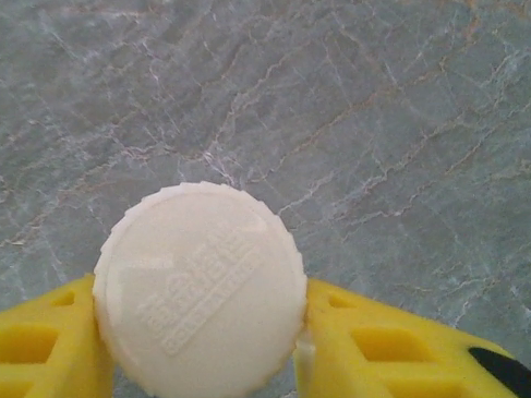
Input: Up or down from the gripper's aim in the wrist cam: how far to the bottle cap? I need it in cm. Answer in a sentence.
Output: To line the gripper up with the bottle cap in its own frame, it must move 1.2 cm up.
